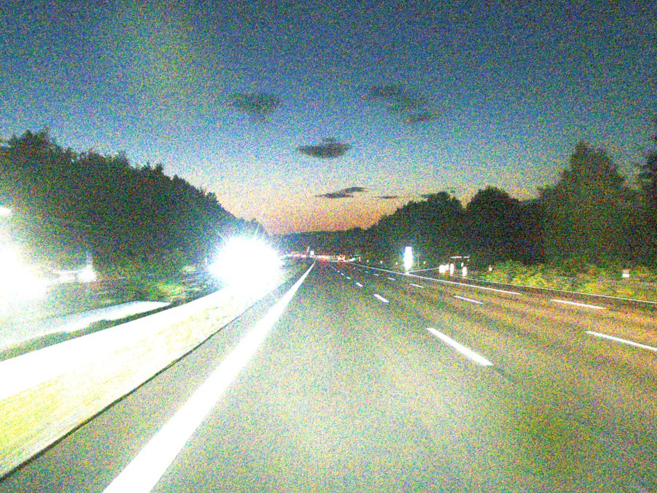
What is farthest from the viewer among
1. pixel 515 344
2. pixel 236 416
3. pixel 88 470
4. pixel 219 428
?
pixel 515 344

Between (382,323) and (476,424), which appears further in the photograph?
(382,323)

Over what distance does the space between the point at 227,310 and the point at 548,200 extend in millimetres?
41806

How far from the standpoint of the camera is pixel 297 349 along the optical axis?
14179 millimetres

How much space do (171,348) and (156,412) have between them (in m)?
6.00

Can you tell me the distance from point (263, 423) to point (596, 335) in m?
11.7

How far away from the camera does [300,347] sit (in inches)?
574

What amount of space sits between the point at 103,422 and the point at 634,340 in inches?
491

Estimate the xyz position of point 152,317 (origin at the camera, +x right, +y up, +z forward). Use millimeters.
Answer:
(-3004, -1153, 13619)

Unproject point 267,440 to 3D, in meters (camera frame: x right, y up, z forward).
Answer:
(-0.54, -1.61, 6.94)

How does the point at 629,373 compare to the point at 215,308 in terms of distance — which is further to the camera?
the point at 215,308

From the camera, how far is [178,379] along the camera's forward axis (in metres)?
10.4

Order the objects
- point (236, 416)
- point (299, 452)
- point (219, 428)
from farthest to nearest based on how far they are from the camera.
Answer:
point (236, 416) > point (219, 428) > point (299, 452)

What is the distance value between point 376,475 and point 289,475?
2.09 ft

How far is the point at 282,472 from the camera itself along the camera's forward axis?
5.80 m

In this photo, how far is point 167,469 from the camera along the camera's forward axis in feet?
19.5

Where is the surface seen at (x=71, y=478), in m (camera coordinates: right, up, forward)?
(-1.82, -1.56, 5.63)

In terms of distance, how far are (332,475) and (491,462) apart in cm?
134

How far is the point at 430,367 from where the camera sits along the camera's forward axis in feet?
38.5

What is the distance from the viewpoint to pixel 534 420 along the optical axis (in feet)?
25.8

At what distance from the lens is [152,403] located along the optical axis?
28.5 ft

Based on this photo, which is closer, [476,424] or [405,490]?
[405,490]

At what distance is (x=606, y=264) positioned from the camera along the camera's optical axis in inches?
2022
